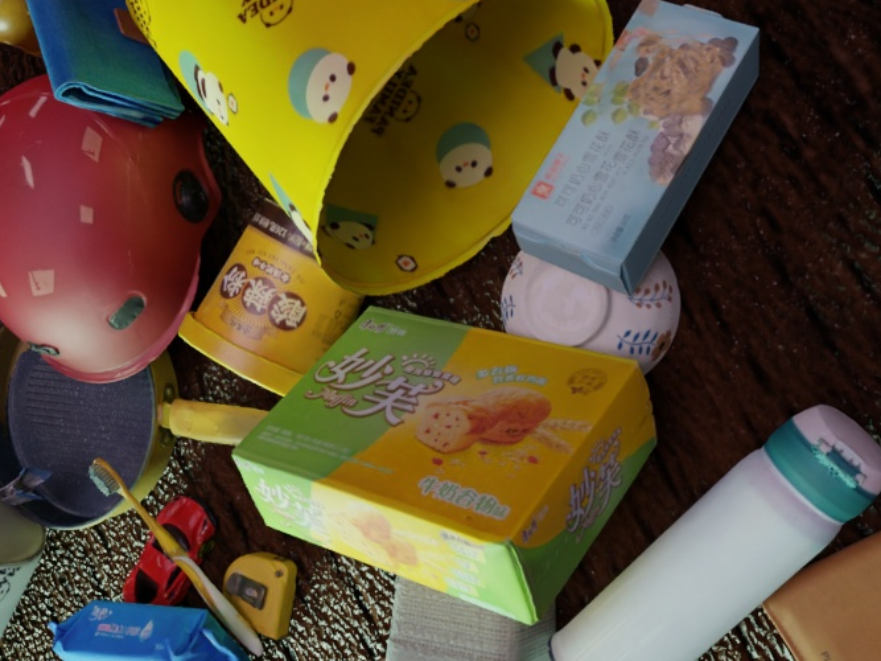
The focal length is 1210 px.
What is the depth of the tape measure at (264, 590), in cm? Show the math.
Edge pixels: (265, 552), (265, 637)
Real size ≈ 6.4 cm
Size in the image = 637 - 552 = 85 px
Depth = focal length · real size / size in the image = 1210 · 6.4 / 85 = 91.1 cm
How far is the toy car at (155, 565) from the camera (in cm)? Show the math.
Edge pixels: (197, 500), (148, 603)
Real size ≈ 8.9 cm
Size in the image = √((197 - 148)² + (603 - 500)²) = 114 px
Depth = focal length · real size / size in the image = 1210 · 8.9 / 114 = 94.5 cm
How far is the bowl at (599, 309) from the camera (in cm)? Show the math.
Edge pixels: (508, 272), (679, 320)
Real size ≈ 11.3 cm
Size in the image = √((679 - 508)² + (320 - 272)²) = 178 px
Depth = focal length · real size / size in the image = 1210 · 11.3 / 178 = 76.8 cm
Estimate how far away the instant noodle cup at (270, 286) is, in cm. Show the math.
Edge pixels: (292, 222), (205, 356)
Real size ≈ 11.3 cm
Size in the image = √((292 - 205)² + (356 - 222)²) = 160 px
Depth = focal length · real size / size in the image = 1210 · 11.3 / 160 = 85.5 cm
